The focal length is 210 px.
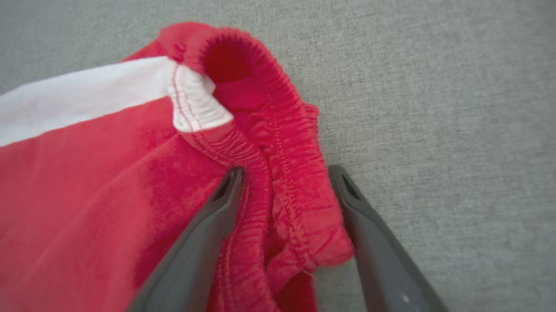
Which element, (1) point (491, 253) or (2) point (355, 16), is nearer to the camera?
(1) point (491, 253)

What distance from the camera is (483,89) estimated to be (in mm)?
89

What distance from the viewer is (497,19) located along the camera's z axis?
93mm

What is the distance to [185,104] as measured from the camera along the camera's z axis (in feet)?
0.244

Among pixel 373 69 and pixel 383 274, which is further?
pixel 373 69

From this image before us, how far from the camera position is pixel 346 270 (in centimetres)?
8.6

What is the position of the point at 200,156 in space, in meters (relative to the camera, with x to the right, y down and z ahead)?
(-0.034, 0.001, 0.097)

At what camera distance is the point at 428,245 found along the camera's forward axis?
8.2cm

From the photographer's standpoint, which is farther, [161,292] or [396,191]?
[396,191]

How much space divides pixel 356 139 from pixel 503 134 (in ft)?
0.194

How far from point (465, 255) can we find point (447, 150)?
0.041m

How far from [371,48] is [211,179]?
98 millimetres

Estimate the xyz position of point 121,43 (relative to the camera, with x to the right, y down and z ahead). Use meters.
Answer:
(-0.103, -0.074, 0.138)

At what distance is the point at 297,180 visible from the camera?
0.085m

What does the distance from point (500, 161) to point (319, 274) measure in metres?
0.087

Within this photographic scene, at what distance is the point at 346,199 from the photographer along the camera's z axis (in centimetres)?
8.0

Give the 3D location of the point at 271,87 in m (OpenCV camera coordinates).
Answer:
(-0.002, -0.027, 0.086)

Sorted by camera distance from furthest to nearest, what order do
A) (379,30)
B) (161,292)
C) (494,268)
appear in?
(379,30)
(494,268)
(161,292)

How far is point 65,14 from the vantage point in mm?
166

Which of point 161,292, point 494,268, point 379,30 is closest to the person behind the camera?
point 161,292

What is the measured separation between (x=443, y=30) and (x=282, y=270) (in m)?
0.130

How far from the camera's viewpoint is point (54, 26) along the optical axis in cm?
16.6
